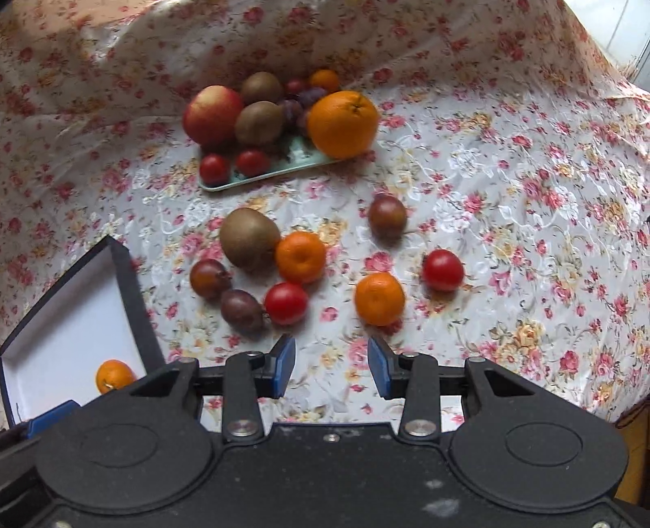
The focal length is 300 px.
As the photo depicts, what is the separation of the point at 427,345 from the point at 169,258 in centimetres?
25.5

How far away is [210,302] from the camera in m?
0.257

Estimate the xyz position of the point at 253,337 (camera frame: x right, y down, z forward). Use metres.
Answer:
(-0.059, 0.061, 0.241)

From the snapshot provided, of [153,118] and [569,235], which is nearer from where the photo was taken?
[569,235]

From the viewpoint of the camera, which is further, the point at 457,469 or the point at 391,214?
the point at 391,214

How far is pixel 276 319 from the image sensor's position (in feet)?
0.744

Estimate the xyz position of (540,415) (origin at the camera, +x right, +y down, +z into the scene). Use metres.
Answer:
(0.049, 0.035, 0.050)

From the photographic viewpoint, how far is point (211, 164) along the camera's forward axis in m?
0.285

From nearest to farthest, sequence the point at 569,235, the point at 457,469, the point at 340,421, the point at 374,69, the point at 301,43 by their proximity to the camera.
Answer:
1. the point at 457,469
2. the point at 340,421
3. the point at 569,235
4. the point at 301,43
5. the point at 374,69

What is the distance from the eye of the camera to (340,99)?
0.768 ft

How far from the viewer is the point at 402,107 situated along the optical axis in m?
0.320

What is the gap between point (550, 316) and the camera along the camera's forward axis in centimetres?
21.5

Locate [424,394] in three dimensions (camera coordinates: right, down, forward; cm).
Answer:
(2.5, 3.3, 6.8)

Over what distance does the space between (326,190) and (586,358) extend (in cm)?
30.4

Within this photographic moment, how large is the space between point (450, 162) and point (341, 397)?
246 millimetres

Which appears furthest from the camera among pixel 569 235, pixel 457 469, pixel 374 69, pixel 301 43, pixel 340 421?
pixel 374 69

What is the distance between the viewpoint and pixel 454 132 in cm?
30.0

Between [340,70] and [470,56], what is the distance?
178 mm

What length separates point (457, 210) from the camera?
0.262 m

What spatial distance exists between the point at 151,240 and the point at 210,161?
4.19 inches

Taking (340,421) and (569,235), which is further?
(569,235)

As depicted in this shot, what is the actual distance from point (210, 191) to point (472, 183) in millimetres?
267

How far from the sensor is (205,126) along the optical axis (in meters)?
0.272
